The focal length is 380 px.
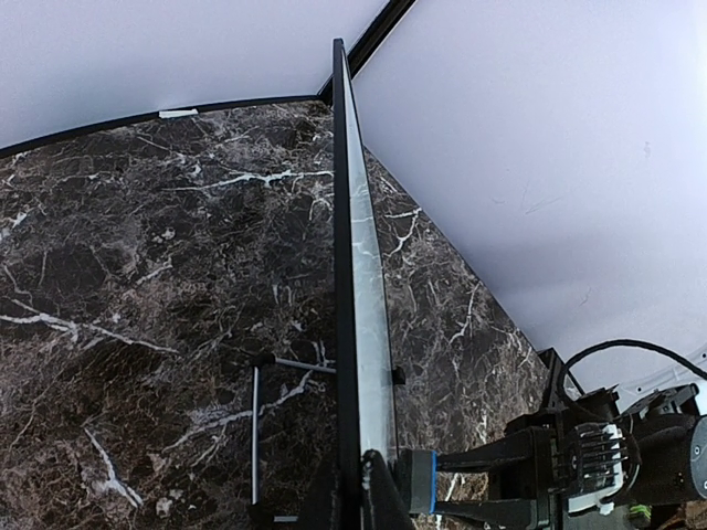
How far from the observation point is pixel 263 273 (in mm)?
404

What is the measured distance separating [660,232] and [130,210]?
0.806m

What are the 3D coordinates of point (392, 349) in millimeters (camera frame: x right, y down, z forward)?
(60, 101, 452)

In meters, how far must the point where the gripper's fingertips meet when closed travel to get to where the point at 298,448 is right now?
0.254

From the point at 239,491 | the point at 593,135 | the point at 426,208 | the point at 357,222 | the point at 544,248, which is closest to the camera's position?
the point at 357,222

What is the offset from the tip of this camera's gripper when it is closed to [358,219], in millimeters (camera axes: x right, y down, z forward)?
(4, -74, 66)

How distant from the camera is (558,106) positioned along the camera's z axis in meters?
0.545

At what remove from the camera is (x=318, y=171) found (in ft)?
1.860

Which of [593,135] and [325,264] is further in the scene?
[593,135]

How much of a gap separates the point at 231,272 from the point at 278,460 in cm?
19.3

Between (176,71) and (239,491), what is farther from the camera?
(176,71)

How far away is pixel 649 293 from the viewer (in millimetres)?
560

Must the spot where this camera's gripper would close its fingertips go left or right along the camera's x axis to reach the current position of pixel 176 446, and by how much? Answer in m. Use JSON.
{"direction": "left", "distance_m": 0.135}

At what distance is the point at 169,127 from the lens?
438mm

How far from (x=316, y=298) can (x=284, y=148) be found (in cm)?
25.3

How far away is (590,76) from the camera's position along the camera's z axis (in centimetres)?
49.1

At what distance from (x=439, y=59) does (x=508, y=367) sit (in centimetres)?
57.0

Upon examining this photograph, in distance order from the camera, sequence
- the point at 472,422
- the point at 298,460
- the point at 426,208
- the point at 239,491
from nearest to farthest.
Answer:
the point at 239,491
the point at 298,460
the point at 472,422
the point at 426,208

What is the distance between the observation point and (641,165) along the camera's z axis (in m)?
0.497

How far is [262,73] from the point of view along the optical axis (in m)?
0.564

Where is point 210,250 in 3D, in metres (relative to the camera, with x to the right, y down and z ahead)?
(-0.139, -0.017, 0.380)

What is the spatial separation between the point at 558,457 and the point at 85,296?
0.386 metres

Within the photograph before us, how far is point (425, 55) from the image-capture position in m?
0.638

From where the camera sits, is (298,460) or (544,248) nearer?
(298,460)

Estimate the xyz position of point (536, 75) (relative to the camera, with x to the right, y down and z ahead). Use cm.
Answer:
(33.6, -33.2, 54.5)

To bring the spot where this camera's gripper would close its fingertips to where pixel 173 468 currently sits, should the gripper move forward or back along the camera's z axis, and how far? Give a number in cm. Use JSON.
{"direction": "forward", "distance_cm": 15.4}

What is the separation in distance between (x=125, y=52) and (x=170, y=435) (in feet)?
1.334
